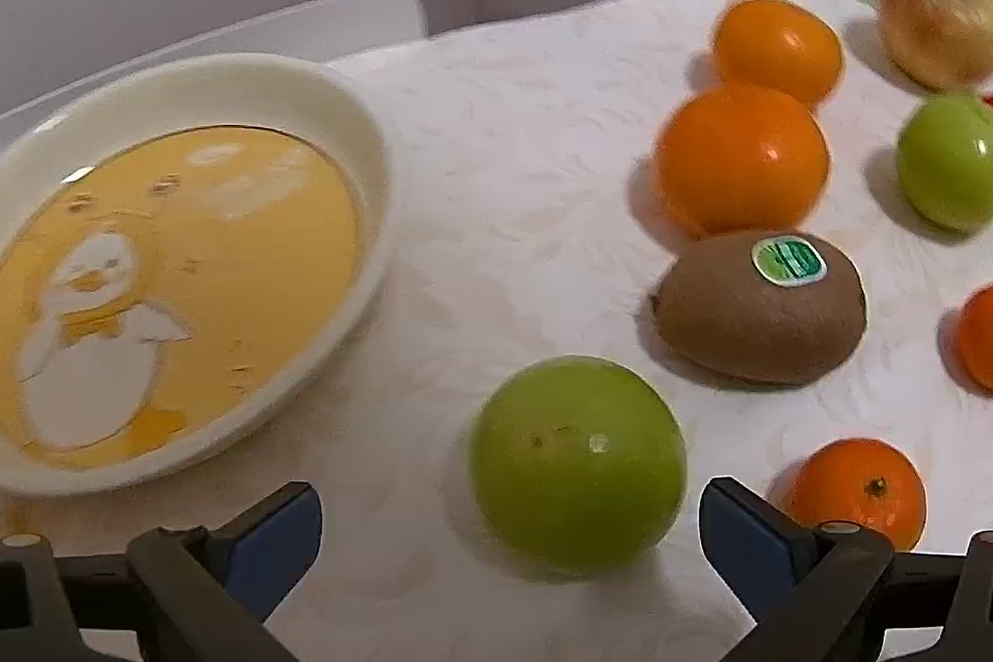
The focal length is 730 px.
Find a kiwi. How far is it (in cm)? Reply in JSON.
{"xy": [747, 305], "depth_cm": 19.7}
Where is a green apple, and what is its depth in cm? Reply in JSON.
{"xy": [573, 450], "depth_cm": 15.9}
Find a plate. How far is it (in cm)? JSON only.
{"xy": [134, 287], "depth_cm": 24.5}
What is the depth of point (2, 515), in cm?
19.4
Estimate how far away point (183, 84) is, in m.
0.283
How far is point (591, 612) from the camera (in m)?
0.180
